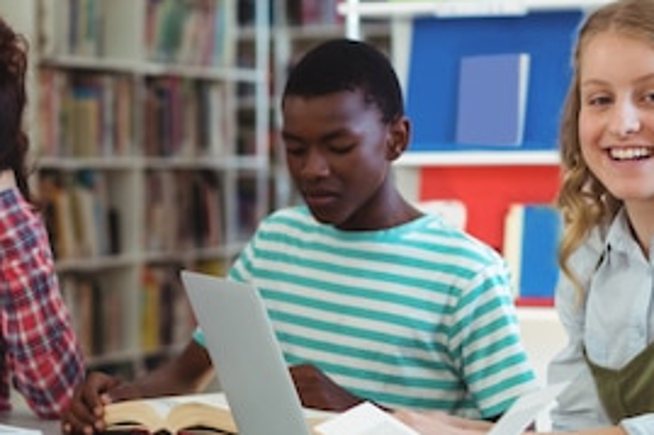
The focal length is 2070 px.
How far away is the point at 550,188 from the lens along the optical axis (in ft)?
14.6

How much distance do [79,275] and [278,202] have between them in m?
3.78

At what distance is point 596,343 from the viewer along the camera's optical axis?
2304mm

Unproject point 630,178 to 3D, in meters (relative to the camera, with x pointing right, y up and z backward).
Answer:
(0.33, 0.04, -2.26)

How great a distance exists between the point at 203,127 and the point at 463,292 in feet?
16.5

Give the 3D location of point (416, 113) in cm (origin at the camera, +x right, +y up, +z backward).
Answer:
(19, 23, -449)

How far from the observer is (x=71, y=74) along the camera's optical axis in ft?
22.2

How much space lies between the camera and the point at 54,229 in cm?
643

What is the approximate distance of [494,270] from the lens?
2.64 metres

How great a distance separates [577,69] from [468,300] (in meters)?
0.38

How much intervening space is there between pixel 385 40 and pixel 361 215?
24.5 ft

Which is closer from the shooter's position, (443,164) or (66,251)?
(443,164)

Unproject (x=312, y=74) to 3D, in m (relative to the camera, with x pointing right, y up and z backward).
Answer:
(-0.02, 0.19, -2.74)

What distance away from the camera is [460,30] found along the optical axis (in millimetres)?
4472

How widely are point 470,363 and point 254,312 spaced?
2.09 feet

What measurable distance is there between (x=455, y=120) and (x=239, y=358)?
93.5 inches

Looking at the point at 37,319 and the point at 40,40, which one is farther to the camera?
the point at 40,40

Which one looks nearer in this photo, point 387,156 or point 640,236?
point 640,236

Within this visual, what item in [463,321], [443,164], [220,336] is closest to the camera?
[220,336]

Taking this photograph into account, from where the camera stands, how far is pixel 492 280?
103 inches

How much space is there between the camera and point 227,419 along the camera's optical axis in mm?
2394

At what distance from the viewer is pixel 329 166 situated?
106 inches

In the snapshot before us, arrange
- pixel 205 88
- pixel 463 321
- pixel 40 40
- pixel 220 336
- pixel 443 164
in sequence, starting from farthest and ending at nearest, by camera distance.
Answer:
pixel 205 88 → pixel 40 40 → pixel 443 164 → pixel 463 321 → pixel 220 336
